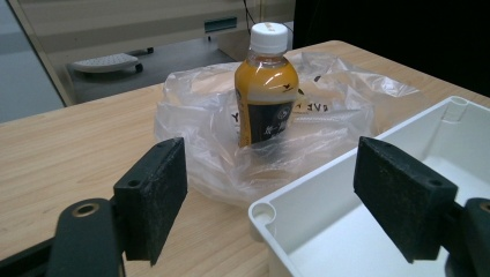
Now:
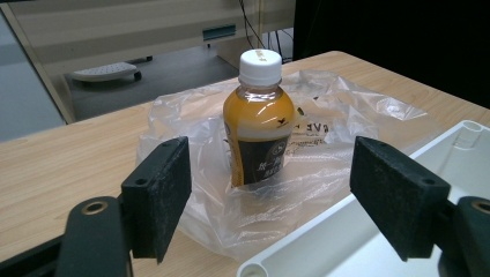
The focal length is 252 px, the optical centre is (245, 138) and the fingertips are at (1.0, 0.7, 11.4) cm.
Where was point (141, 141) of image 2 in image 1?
[160, 108]
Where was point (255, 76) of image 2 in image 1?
[265, 45]
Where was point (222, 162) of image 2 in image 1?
[231, 132]
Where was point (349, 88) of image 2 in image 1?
[348, 68]
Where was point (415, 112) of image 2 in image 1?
[408, 89]
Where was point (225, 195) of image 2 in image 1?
[235, 157]
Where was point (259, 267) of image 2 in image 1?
[268, 206]
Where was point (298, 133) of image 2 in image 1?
[299, 112]
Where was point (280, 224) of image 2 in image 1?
[285, 172]
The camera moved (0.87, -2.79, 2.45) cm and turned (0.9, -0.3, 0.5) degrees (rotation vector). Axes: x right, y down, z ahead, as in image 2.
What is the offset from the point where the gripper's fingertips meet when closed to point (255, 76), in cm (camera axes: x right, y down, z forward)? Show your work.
Match in image 1: (265, 45)
Lens distortion: small
Without the rotation = (265, 45) rotated by (-0.9, 0.3, -0.5) degrees = (265, 49)
Parallax in y = 49 - 76 = -27 px
Pixels from centre = 49 - 138 = -89 px
Depth = (focal length × move down - pixels from centre × move ahead) / parallax = (252 × (-2.79) - (-89) × 2.45) / (-27) = (-703.08 - (-218.05)) / (-27) = -485.03 / (-27) = 18.0 cm
Right of the camera = (x - centre x) × depth / focal length = (255 - 245) × 18.0 / 252 = 0.7 cm
Down from the camera = (y - centre y) × depth / focal length = (76 - 138) × 18.0 / 252 = -4.4 cm
Offset = (right, down, depth) - fingertips = (0.7, -4.4, 18.0) - (1.0, 0.7, 11.4) = (-0.3, -5.1, 6.6) cm
Between the fingers? no
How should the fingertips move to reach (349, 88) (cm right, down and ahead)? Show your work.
Match in image 1: (348, 68)
Lens distortion: small
Without the rotation = (348, 68) rotated by (-0.9, 0.3, -0.5) degrees = (349, 71)
Parallax in y = 71 - 88 = -17 px
Pixels from centre = 71 - 138 = -67 px
Depth = (focal length × move down - pixels from centre × move ahead) / parallax = (252 × (-2.79) - (-67) × 2.45) / (-17) = (-703.08 - (-164.15)) / (-17) = -538.93 / (-17) = 31.7 cm
Right of the camera ≈ 13.2 cm
Down from the camera ≈ -6.4 cm
Offset = (right, down, depth) - fingertips = (13.2, -6.4, 31.7) - (1.0, 0.7, 11.4) = (12.2, -7.1, 20.3) cm
Between the fingers? no
